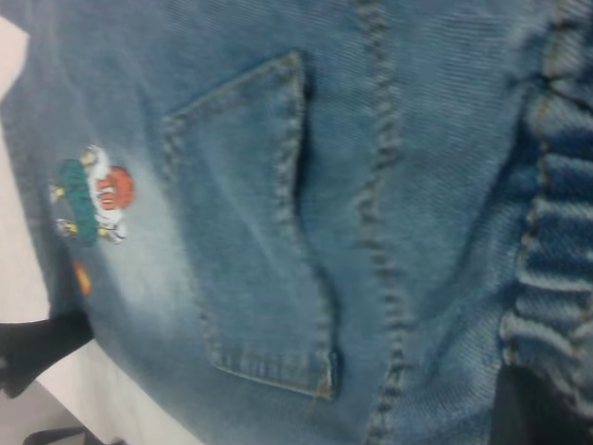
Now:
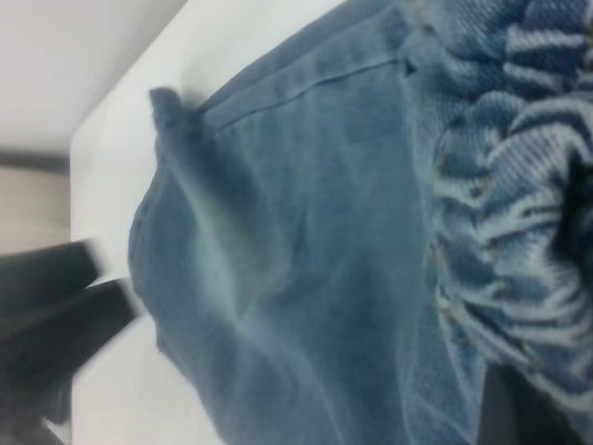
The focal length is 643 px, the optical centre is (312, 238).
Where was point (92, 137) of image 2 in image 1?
out of view
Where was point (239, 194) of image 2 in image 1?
out of view
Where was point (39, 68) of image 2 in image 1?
out of view
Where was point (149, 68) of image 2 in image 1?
out of view
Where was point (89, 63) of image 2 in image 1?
out of view
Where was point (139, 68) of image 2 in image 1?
out of view
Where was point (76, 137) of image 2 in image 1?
out of view
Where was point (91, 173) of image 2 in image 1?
out of view
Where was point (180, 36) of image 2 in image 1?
out of view
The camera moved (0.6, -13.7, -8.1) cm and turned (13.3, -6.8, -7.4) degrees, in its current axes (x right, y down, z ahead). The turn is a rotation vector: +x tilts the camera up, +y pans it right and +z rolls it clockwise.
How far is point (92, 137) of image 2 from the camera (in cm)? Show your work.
Same point in image 1: out of view, so can't triangulate
Depth ≈ 82.3 cm
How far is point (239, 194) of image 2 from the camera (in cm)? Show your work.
Same point in image 1: out of view, so can't triangulate
Depth ≈ 32.2 cm
